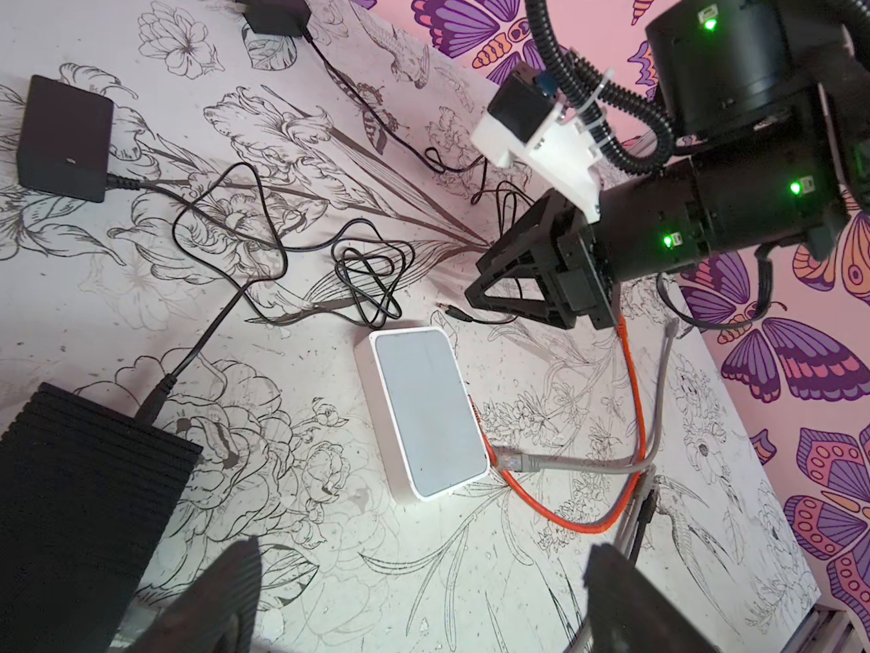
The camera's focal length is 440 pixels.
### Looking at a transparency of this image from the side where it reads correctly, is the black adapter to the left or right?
Left.

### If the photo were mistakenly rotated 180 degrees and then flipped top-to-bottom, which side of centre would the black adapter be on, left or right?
Right.

